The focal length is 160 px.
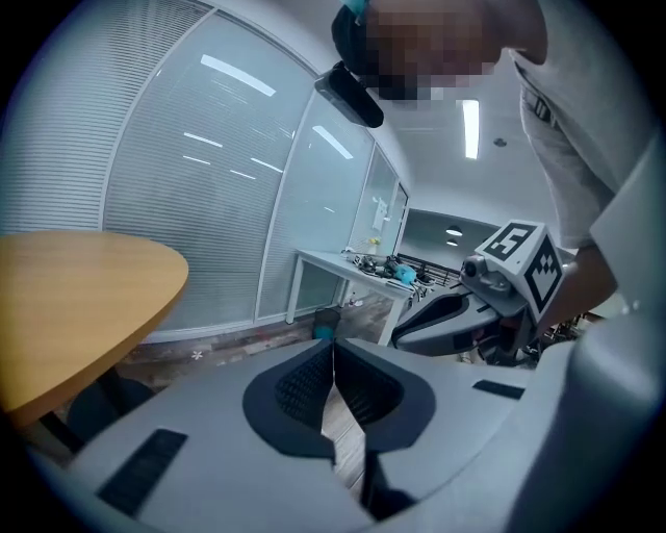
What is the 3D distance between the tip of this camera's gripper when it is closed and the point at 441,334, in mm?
105

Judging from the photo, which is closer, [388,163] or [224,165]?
[224,165]

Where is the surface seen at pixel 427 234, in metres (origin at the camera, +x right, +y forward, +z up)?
(4.220, 6.454, 1.392)

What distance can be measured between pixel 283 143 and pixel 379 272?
120.9 centimetres

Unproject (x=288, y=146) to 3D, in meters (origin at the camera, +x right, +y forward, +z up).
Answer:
(-0.346, 1.020, 0.920)

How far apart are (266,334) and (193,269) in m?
0.785

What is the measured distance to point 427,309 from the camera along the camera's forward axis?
185 mm

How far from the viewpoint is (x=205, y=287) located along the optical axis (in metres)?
0.901

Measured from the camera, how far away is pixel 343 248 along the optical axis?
1.973 metres

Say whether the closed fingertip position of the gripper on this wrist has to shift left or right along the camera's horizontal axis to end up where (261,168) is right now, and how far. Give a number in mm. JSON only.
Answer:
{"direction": "left", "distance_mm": 512}

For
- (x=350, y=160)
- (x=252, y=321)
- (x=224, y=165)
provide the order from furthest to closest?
(x=350, y=160) → (x=252, y=321) → (x=224, y=165)

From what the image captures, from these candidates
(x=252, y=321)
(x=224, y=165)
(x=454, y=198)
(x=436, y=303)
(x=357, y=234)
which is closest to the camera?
(x=436, y=303)

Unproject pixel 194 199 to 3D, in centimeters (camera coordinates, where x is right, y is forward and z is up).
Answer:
(-81.5, 70.2, 38.7)

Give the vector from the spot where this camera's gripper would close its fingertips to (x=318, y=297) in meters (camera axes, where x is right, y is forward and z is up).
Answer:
(-0.186, 1.755, -0.329)

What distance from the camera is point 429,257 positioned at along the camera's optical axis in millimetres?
6619

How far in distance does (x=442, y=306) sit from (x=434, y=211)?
154.52 inches

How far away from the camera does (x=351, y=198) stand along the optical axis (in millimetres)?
1771

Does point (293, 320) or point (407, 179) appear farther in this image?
point (407, 179)

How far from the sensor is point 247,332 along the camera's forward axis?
1174 millimetres

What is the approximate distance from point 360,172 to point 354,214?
53.6 centimetres

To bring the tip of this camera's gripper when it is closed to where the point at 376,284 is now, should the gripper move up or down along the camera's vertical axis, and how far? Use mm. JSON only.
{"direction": "down", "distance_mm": 65}

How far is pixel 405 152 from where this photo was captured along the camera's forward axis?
2.535m

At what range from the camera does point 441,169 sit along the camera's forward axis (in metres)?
2.919

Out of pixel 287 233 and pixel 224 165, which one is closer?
pixel 224 165

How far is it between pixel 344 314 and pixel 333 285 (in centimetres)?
41.2

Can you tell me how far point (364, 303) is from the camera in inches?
99.29

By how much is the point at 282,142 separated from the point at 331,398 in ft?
5.969
